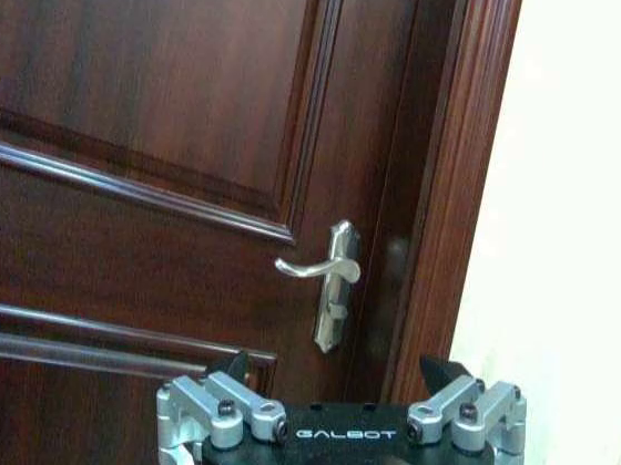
The camera sees the surface at (75, 209) at a depth of 0.464m.
Relative to the camera, the surface at (560, 184) sits at a depth of 0.528m.
Straight-line distance, the surface at (272, 199) to the surface at (203, 74): 0.156m.
